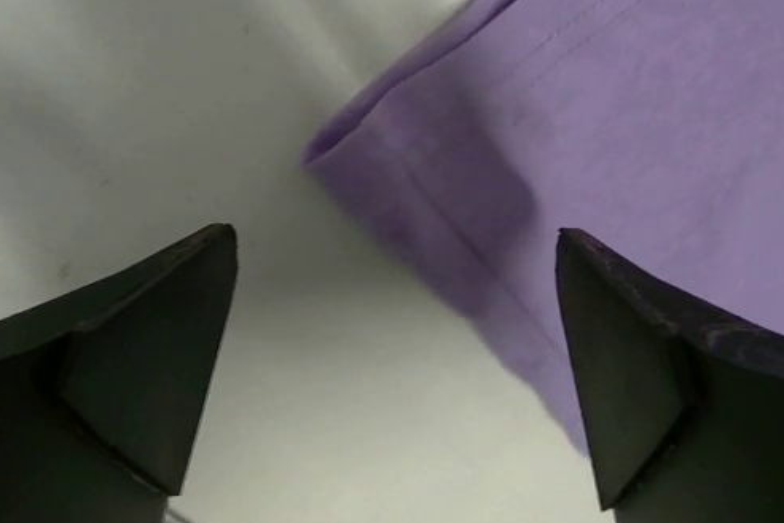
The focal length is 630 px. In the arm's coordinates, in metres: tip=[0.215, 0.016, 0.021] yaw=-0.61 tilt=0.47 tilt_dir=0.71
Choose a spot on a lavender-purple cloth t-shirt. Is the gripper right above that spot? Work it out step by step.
Lavender-purple cloth t-shirt: at (693, 80)
Spot straight below the gripper: (387, 209)
Error right in the image ≈ 0.077 m
Error up in the image ≈ 0.033 m
Image right, in the arm's axes = (cos(yaw), sin(yaw)) = (cos(-0.61), sin(-0.61)) = (0.820, -0.573)
Image up, in the arm's axes = (-sin(yaw), cos(yaw)) = (0.573, 0.820)
Move = error right × image right + error up × image up = 0.077 × (0.820, -0.573) + 0.033 × (0.573, 0.820) = (0.082, -0.017) m
Target = tip + move = (0.215, 0.016) + (0.082, -0.017) = (0.297, -0.001) m
Length of the move = √(0.082² + (-0.017)²) = 0.084 m
Lined up (within 0.02 m)? 0.084 ≥ 0.02, so no
